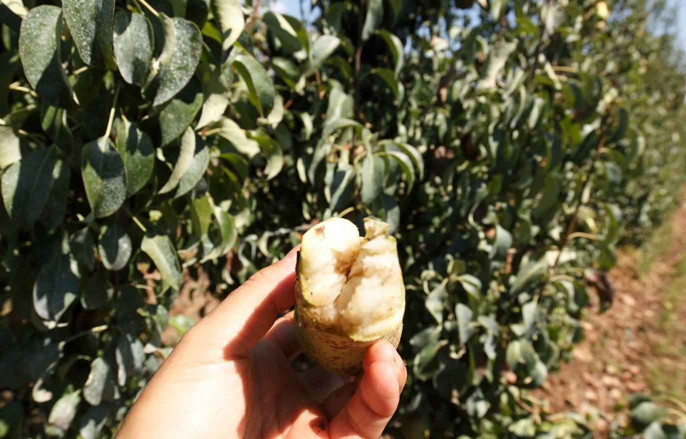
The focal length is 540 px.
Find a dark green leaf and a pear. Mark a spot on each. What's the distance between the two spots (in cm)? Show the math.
Dark green leaf: at (45, 55), depth ≈ 32.6 cm
Pear: at (348, 292), depth ≈ 31.0 cm
Gap in the image plane ≈ 23.0 cm
Depth gap = 32.6 − 31.0 = 1.6 cm
Total distance = √(gap in the image plane² + depth gap²) = √(23.0² + 1.6²) = 23.1 cm
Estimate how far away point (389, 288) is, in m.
0.30
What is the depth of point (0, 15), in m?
0.34
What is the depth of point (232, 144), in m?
0.47
